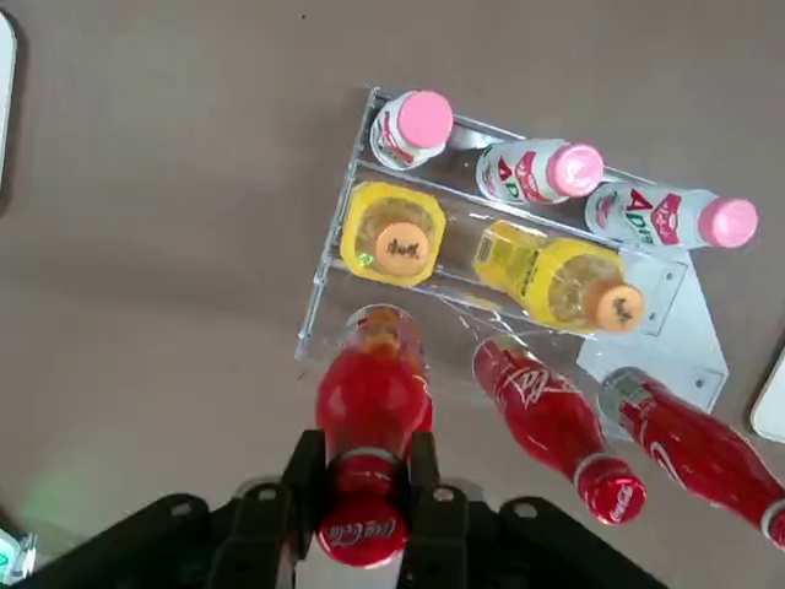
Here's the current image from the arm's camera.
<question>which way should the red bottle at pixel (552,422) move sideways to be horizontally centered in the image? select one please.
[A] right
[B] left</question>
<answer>B</answer>
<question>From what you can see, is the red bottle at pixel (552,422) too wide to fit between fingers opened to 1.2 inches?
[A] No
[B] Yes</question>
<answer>B</answer>
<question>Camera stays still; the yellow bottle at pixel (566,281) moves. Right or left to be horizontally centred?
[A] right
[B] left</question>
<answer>B</answer>
